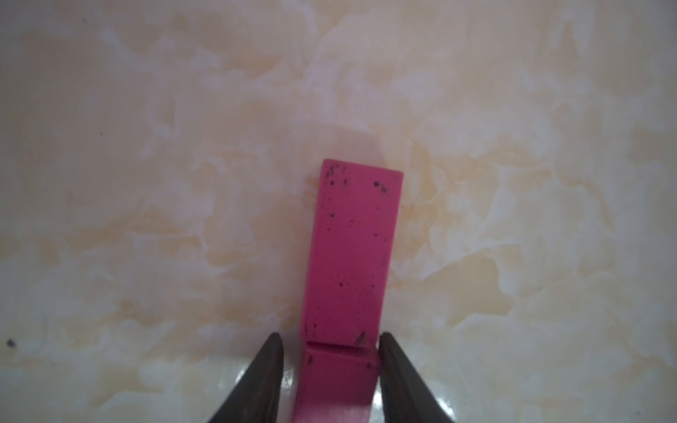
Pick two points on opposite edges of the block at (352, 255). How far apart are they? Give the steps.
True size ≈ 2.6 cm
Edge pixels: (311, 249), (389, 261)
Size in pixels = √((389 - 311)² + (261 - 249)²) = 79 px
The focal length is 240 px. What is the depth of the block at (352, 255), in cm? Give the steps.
Depth = focal length · true size / size in pixels = 240 · 2.6 / 79 = 7.9 cm
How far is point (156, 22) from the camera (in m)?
0.084
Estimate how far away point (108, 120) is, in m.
0.084
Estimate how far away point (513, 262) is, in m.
0.102
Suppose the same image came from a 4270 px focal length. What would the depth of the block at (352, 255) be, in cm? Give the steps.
Depth = focal length · true size / size in pixels = 4270 · 2.6 / 79 = 140.5 cm
